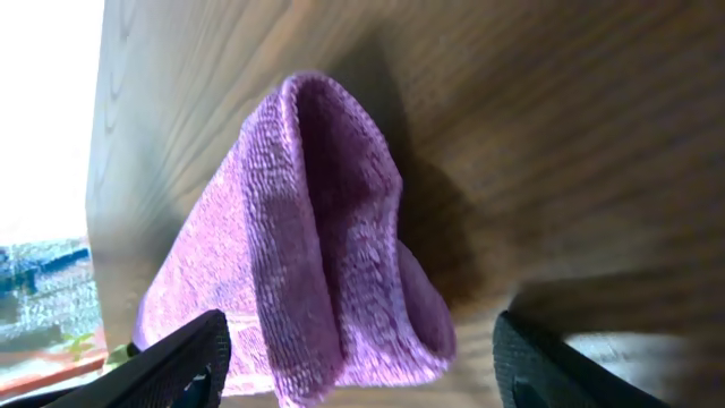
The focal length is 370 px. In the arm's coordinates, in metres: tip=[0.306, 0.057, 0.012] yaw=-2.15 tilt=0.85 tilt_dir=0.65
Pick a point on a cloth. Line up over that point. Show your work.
Cloth: pixel (290, 258)
Going straight down, the gripper lands at: (358, 337)
Offset right in the picture: about -0.015 m
Offset up in the picture: about 0.020 m
Picture right, in the arm's axes = (cos(yaw), sin(yaw)) = (cos(-2.15), sin(-2.15)) = (-0.547, -0.837)
Picture up, in the arm's axes = (-sin(yaw), cos(yaw)) = (0.837, -0.547)
Move = offset right * picture right + offset up * picture up = -0.015 * (-0.547, -0.837) + 0.020 * (0.837, -0.547) = (0.025, 0.002) m
New position = tip + move = (0.306, 0.057) + (0.025, 0.002) = (0.331, 0.059) m
Length of the move = sqrt(0.025^2 + 0.002^2) = 0.025 m
Lined up to begin with (within 0.02 m)? 0.025 >= 0.02, so no
